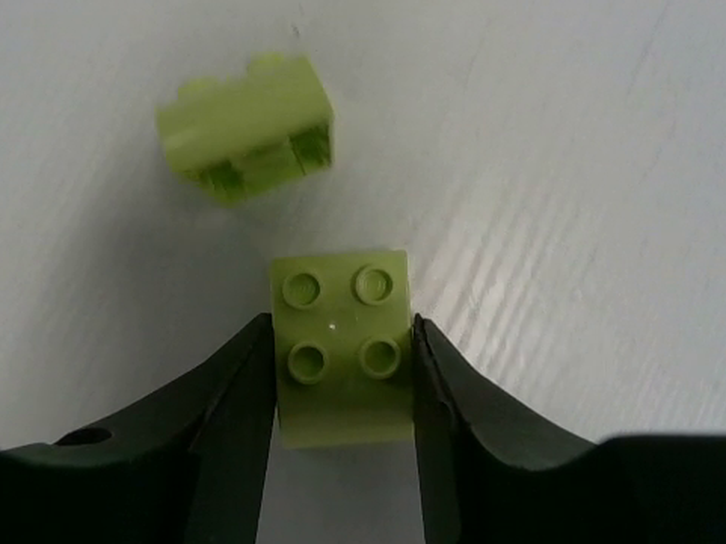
camera range to the lime four-stud brick @ (341, 346) = 133 millimetres
the surface at (690, 91) depth (from camera) = 159 millimetres
depth at the surface at (35, 46) = 152 millimetres
the surface at (692, 310) depth = 157 millimetres
the surface at (43, 221) distance from viewpoint = 151 millimetres
